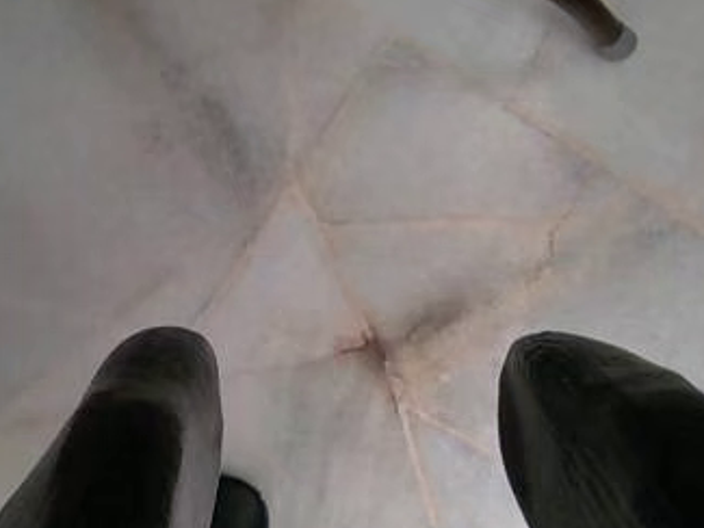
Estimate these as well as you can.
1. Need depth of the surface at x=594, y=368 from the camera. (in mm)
87
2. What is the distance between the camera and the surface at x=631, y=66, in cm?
72.8
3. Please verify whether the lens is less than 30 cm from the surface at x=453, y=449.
No.
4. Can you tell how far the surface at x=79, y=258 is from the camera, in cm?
63.6
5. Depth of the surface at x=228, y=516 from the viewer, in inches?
23.7
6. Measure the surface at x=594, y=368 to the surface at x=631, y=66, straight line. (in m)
0.690
